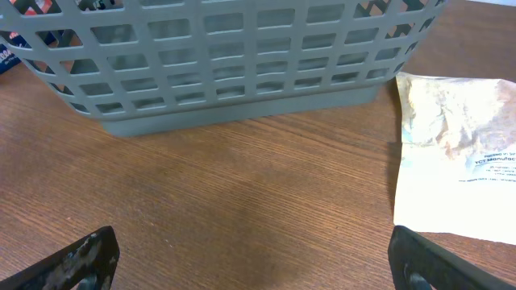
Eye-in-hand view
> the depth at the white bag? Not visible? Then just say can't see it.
224 millimetres.
